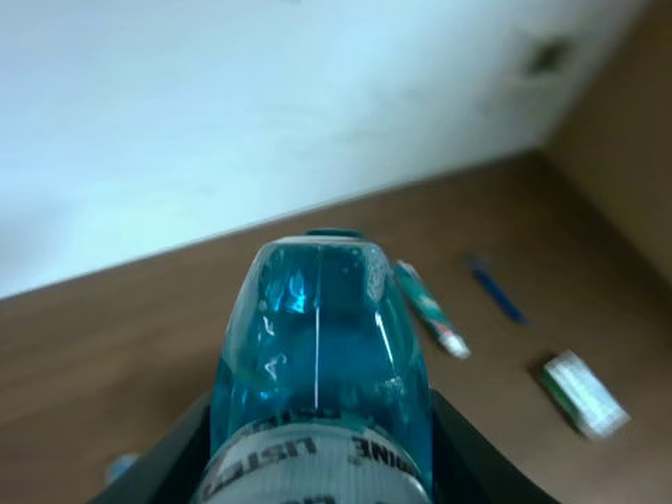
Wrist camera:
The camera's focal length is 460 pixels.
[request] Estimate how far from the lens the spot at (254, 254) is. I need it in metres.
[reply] Approx. 0.625 metres.
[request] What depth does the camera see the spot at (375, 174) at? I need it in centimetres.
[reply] Approx. 69.9 centimetres.
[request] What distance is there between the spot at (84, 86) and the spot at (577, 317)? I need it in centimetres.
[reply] Approx. 67.4 centimetres.
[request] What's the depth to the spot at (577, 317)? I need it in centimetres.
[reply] Approx. 66.5 centimetres.
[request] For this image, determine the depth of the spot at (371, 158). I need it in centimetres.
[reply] Approx. 65.7 centimetres.
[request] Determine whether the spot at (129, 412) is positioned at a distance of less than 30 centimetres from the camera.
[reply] No.
